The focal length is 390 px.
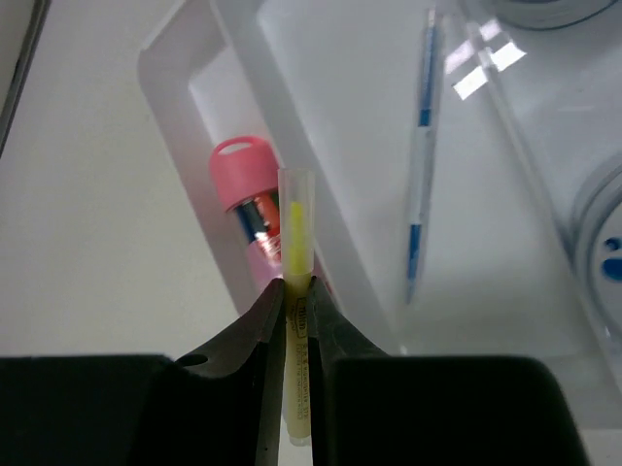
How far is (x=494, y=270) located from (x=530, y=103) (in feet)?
0.254

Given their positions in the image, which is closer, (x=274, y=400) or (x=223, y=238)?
(x=274, y=400)

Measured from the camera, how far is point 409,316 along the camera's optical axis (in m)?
0.214

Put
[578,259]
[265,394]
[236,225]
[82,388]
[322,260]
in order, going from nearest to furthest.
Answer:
[82,388], [265,394], [578,259], [322,260], [236,225]

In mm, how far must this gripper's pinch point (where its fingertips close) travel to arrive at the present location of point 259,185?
84

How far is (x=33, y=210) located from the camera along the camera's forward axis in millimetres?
464

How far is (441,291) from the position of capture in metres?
0.202

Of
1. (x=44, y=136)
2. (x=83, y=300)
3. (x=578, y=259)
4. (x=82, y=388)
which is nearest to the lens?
(x=82, y=388)

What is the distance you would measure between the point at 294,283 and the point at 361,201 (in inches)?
3.62

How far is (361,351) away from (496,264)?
13.3 centimetres

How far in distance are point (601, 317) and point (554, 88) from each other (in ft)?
0.323

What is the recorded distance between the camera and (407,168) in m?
0.199

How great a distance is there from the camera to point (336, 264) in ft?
0.709

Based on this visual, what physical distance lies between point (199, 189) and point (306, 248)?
0.410 feet

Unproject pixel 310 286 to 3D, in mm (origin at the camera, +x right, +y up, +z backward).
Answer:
(-1, -17, -131)

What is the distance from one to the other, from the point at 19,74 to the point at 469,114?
0.471m

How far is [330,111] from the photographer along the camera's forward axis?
0.215 metres

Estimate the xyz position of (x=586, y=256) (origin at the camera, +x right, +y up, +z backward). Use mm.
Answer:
(111, -9, -155)

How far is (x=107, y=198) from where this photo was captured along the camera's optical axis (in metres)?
0.365

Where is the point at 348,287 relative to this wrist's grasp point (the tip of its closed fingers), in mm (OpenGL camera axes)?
(25, -10, -67)

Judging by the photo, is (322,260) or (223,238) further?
(223,238)

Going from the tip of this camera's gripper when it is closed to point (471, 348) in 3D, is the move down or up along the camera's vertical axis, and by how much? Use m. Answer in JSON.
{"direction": "down", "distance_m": 0.039}

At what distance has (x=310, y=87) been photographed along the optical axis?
0.719 feet

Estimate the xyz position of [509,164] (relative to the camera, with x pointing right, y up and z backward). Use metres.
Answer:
(0.089, 0.032, -0.173)

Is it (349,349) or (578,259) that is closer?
(349,349)

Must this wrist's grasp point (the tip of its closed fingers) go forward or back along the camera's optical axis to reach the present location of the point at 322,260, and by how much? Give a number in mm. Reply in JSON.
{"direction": "forward", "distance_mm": 59}

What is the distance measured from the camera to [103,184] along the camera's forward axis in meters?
0.364
